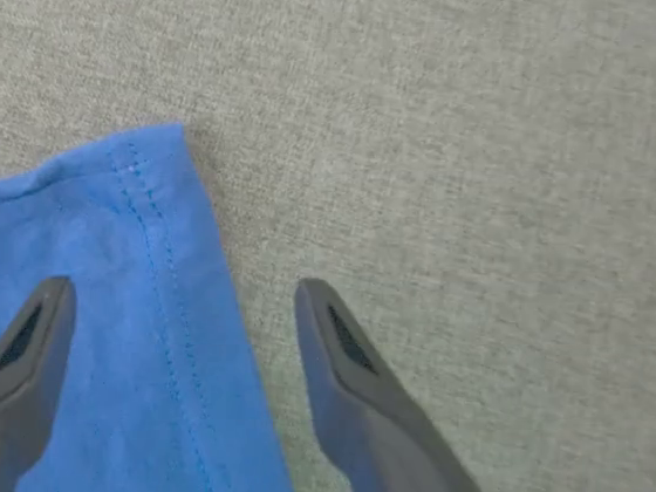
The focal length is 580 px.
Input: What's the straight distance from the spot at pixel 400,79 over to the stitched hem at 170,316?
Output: 8 centimeters
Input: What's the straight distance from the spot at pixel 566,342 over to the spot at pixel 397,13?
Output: 9 centimeters
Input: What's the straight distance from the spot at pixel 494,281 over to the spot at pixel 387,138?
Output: 4 centimeters
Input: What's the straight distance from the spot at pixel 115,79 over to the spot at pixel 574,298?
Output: 12 centimeters
